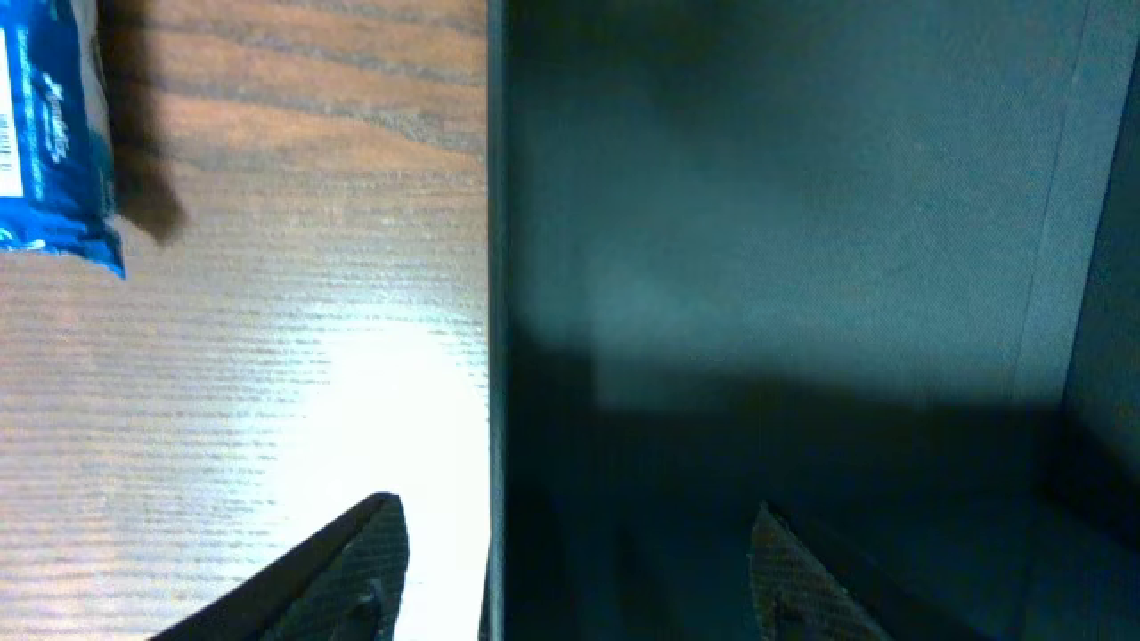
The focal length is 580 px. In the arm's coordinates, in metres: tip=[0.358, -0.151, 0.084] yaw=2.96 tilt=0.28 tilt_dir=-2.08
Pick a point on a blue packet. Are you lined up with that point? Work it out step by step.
Blue packet: at (57, 161)
Spot straight below the gripper: (544, 372)
Error right in the image ~ -0.117 m
Error up in the image ~ 0.061 m
Image right, in the arm's axes = (cos(yaw), sin(yaw)) = (cos(2.96), sin(2.96)) = (-0.984, 0.181)
Image up, in the arm's axes = (-sin(yaw), cos(yaw)) = (-0.181, -0.984)
Move = error right * image right + error up * image up = -0.117 * (-0.984, 0.181) + 0.061 * (-0.181, -0.984) = (0.104, -0.081) m
New position = tip + move = (0.358, -0.151) + (0.104, -0.081) = (0.462, -0.232) m
Distance to move = sqrt(0.104**2 + (-0.081)**2) = 0.132 m
Lined up (within 0.02 m)? 0.132 >= 0.02, so no
